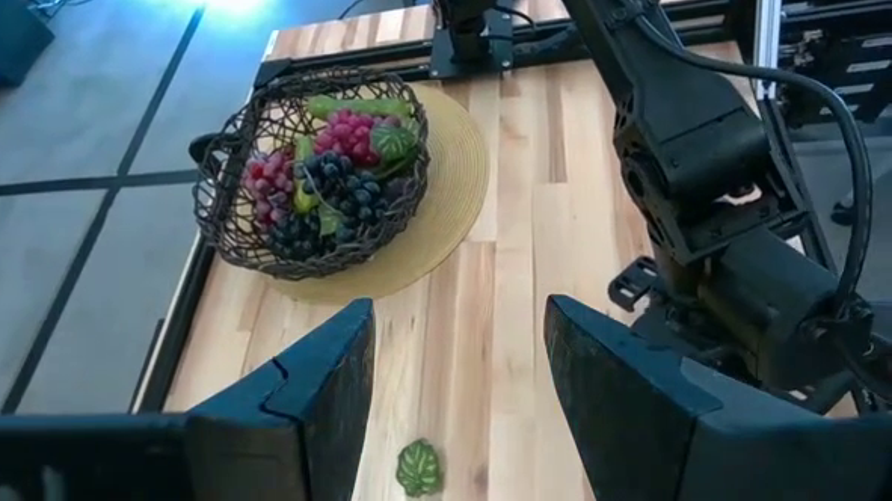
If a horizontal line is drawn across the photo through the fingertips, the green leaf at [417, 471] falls below it.
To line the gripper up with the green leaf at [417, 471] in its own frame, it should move 0.008 m left and 0.328 m down.
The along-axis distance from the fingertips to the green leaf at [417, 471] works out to 0.274 m.
